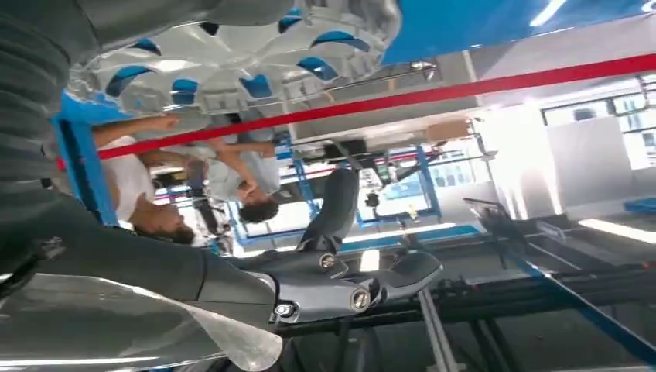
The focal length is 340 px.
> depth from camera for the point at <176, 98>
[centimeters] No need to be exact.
About 41 centimeters.
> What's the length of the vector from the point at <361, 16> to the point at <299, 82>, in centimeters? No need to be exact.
Best guess: 16 centimeters.
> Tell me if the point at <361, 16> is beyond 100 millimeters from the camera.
Yes.
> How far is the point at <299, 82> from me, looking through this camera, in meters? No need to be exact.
That's 0.40 meters.
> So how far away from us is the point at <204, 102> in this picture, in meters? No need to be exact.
About 0.43 meters.
